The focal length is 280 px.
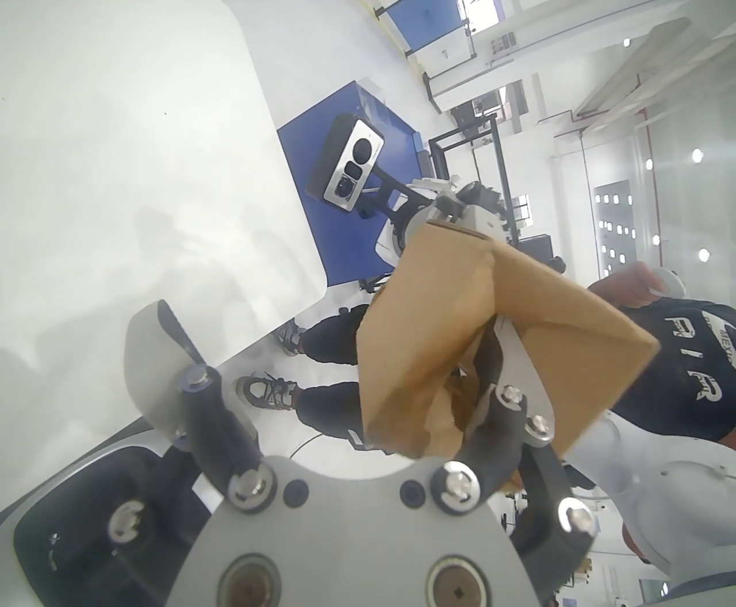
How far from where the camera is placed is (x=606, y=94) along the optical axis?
5000mm

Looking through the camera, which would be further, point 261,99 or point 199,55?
point 261,99

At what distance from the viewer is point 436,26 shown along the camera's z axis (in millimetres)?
3838

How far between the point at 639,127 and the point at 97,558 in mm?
8555

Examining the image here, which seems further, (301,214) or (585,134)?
(585,134)

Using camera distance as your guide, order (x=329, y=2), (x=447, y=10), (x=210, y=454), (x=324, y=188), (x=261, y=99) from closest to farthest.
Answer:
(x=210, y=454)
(x=324, y=188)
(x=261, y=99)
(x=329, y=2)
(x=447, y=10)

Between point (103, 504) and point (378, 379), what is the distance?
0.735m

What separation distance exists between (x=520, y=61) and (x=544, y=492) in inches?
253.03

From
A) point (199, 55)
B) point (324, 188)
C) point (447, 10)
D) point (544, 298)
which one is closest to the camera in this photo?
point (544, 298)

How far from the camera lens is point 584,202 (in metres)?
5.577

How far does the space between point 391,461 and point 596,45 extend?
6.526m

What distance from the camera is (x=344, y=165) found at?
0.208 metres

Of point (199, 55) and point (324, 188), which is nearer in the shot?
point (324, 188)

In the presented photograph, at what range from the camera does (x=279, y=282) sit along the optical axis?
490mm

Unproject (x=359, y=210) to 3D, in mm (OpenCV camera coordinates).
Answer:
(4, -203, 601)

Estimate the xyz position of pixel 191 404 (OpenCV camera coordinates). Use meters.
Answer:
(-0.042, 0.026, 0.069)

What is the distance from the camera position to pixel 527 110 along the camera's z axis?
5.579 m

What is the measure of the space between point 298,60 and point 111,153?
221.6 cm

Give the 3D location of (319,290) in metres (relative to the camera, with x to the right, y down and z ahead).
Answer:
(-0.079, -0.027, 0.586)

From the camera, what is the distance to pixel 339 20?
254.2cm

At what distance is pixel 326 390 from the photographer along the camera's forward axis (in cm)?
101.0

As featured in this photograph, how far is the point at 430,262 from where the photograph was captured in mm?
125

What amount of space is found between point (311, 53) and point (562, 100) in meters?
6.088
